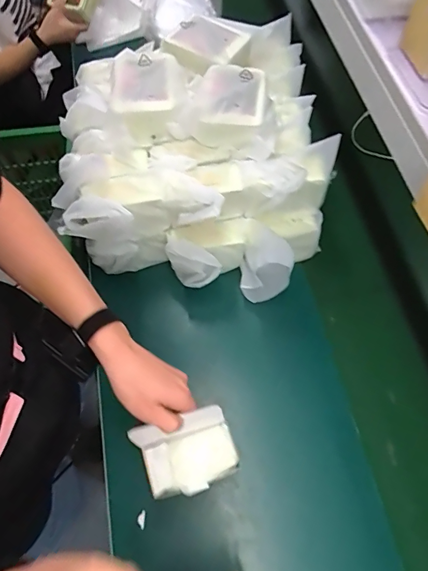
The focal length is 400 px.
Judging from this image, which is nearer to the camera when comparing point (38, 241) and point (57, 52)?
point (38, 241)

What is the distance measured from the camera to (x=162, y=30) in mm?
1029

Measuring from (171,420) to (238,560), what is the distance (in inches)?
13.04

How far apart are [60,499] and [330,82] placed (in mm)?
1090

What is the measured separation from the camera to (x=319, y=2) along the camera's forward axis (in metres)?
0.56

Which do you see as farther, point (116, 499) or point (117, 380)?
point (116, 499)

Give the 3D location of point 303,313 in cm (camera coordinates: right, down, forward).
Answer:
(18.5, 5.7, 82.5)

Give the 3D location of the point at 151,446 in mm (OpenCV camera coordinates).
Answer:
(-83, 215, 535)

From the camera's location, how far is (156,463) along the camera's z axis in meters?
0.53

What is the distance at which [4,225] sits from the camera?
44.9 centimetres

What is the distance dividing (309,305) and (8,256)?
57.4 cm

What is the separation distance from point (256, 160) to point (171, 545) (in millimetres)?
642

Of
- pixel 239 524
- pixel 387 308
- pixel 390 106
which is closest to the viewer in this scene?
pixel 390 106

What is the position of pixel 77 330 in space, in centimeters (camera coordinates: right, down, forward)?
(-15.5, 5.2, 45.8)

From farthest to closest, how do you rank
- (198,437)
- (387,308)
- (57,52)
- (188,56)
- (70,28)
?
(57,52), (70,28), (387,308), (188,56), (198,437)

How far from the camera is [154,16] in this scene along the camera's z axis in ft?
3.46

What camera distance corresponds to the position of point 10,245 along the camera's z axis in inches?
17.84

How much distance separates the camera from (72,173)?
0.69 m

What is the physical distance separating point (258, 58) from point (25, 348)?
2.194ft

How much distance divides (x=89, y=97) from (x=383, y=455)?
0.82m

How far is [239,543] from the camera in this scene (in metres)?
0.64

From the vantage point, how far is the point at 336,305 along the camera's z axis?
2.710 feet

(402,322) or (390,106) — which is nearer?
(390,106)
